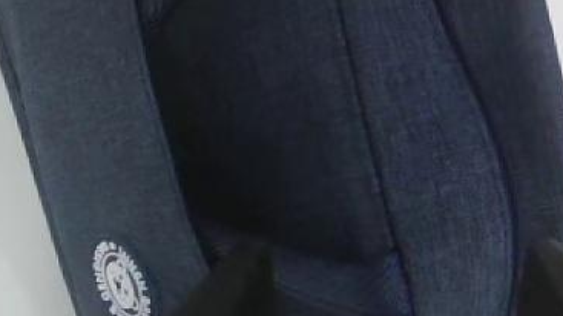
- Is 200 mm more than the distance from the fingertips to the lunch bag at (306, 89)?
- Yes.
